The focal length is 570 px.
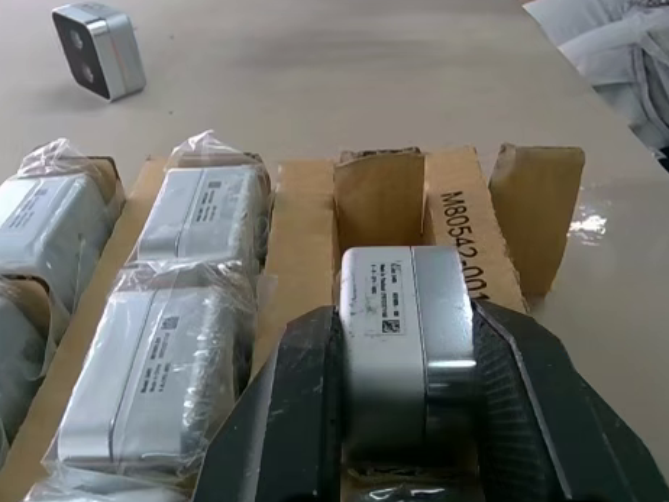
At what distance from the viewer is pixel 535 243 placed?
6.46 inches

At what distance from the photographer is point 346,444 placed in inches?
3.23

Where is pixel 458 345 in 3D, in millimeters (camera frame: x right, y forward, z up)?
(18, 81, -14)

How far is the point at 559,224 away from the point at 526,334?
0.299ft

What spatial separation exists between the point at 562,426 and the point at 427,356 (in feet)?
0.073

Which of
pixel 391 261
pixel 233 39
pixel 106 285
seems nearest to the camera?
pixel 391 261

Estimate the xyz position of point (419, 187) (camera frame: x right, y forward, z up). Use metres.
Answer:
(0.023, 0.155, 0.017)

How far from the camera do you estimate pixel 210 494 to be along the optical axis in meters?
0.061

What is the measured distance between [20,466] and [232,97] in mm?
222

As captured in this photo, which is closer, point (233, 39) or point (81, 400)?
point (81, 400)

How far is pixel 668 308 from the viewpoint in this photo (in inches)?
6.66

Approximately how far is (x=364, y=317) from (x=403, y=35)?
0.294 meters

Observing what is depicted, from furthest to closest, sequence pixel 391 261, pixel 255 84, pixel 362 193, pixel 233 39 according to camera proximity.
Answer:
pixel 233 39
pixel 255 84
pixel 362 193
pixel 391 261

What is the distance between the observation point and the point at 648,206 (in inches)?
8.23

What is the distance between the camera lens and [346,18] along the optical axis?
36.7cm

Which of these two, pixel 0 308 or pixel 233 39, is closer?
pixel 0 308

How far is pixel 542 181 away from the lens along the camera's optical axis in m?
0.155

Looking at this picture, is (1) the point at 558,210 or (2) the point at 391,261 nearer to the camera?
(2) the point at 391,261

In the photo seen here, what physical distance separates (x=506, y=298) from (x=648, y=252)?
0.096 m

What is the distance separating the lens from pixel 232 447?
0.216 ft

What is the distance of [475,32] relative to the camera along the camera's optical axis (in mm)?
343

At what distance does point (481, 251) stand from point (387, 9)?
290 millimetres

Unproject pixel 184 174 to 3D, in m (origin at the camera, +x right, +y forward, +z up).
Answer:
(-0.038, 0.147, 0.019)
